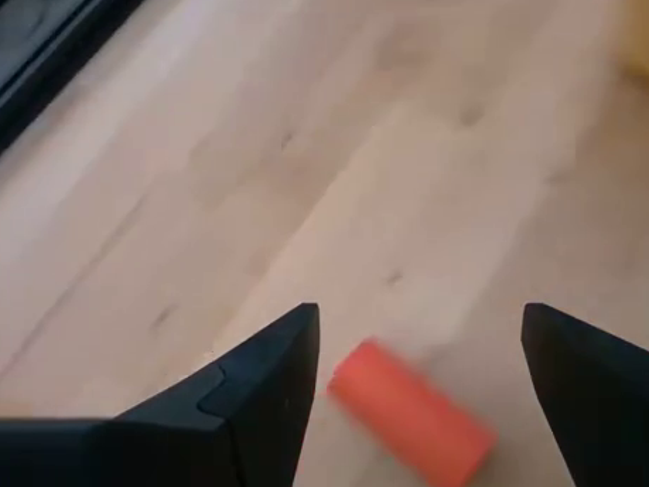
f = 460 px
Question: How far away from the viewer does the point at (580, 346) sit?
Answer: 7.5 cm

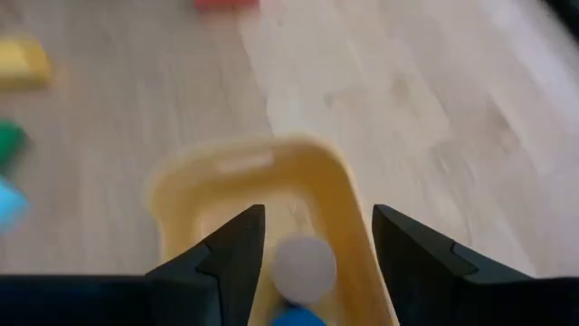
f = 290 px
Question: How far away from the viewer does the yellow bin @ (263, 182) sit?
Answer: 18.9 cm

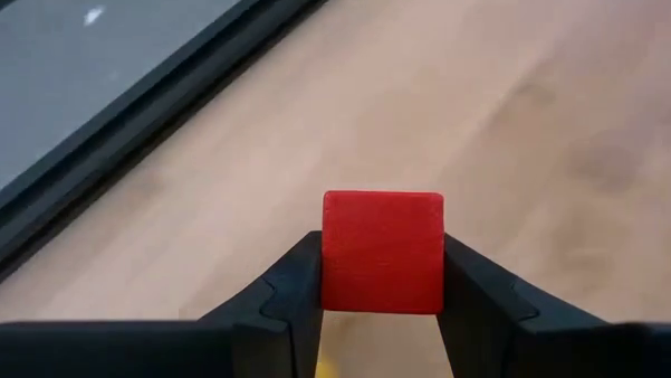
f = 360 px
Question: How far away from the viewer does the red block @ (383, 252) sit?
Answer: 8.6 cm

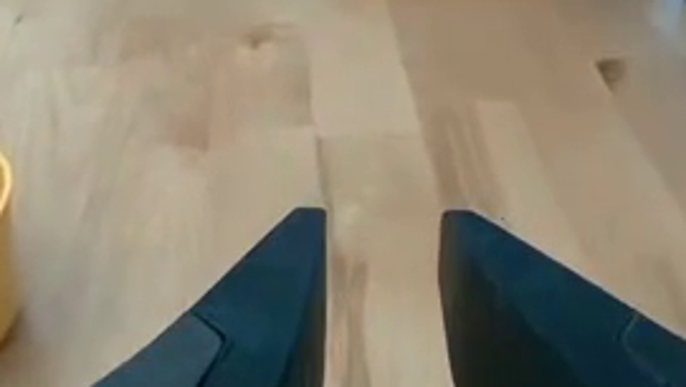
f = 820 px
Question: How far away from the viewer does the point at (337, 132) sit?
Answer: 36.1 cm

